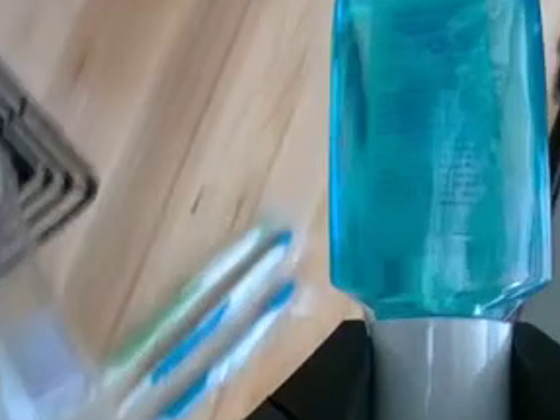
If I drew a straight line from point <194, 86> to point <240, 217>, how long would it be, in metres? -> ~0.079 m.
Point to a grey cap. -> <441, 389>
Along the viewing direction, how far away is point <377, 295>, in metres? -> ~0.092 m.
